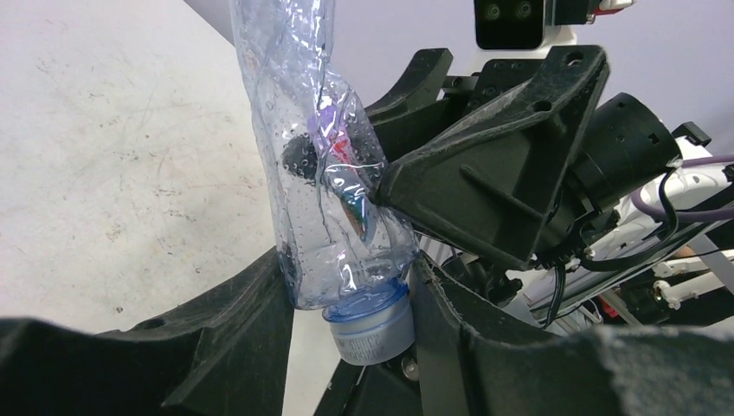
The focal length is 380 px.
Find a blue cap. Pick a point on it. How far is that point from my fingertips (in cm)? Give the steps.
Where the fingertips would meet: at (352, 255), depth ≈ 14.9 cm
Blue cap: at (368, 302), depth ≈ 11.5 cm
Forward = object depth - fingertip depth = 11.5 - 14.9 = -3.4 cm
Right of the fingertips ≈ 0.6 cm
Down from the fingertips ≈ 1.1 cm
Distance = sqrt(forward^2 + right^2 + down^2) = sqrt((-3.4)^2 + 0.6^2 + 1.1^2) = 3.6 cm
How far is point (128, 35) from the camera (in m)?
0.529
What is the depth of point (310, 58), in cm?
10.2
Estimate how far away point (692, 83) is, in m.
0.591
